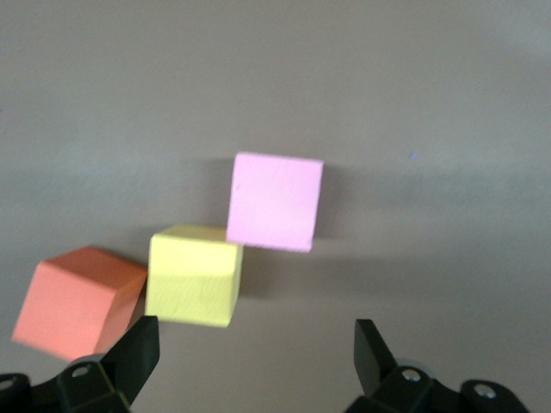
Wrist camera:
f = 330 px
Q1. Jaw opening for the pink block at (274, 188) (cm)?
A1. 6.0

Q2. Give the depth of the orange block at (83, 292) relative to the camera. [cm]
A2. 23.7

